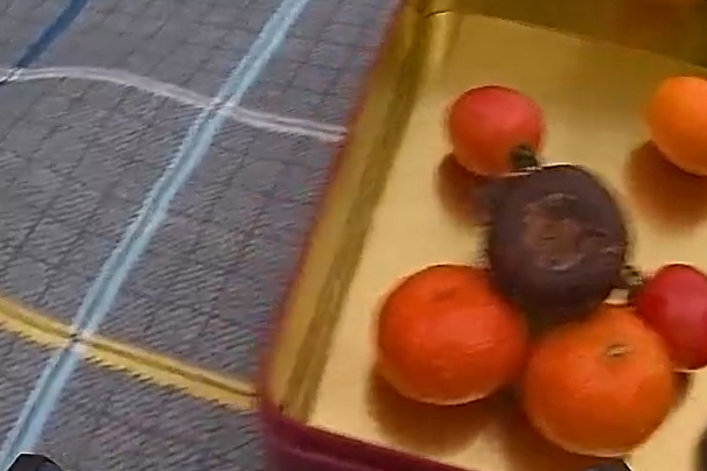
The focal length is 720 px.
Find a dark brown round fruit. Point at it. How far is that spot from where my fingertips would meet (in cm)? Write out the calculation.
Where the fingertips would meet: pixel (317, 454), depth ≈ 13.1 cm
Dark brown round fruit: pixel (558, 227), depth ≈ 16.5 cm
Ahead = object depth - fingertip depth = 16.5 - 13.1 = 3.4 cm
Right of the fingertips ≈ 5.8 cm
Down from the fingertips ≈ -4.4 cm
Total distance = √(ahead² + right² + down²) = √(3.4² + 5.8² + (-4.4)²) = 8.0 cm
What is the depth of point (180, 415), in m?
0.19
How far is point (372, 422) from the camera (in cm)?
19.0
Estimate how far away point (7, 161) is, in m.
0.24
